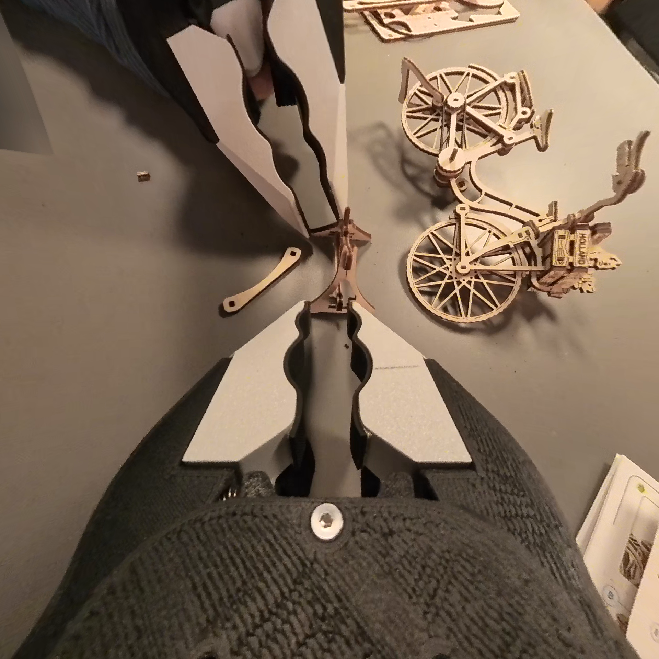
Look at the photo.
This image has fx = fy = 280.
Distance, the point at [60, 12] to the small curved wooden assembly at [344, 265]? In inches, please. About 11.2 in.
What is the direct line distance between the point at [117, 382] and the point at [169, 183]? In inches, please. That's roughly 5.0 in.
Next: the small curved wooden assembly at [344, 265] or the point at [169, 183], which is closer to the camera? The small curved wooden assembly at [344, 265], it seems.
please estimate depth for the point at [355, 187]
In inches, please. Estimated at 7.6 in.
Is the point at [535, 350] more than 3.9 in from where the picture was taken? Yes
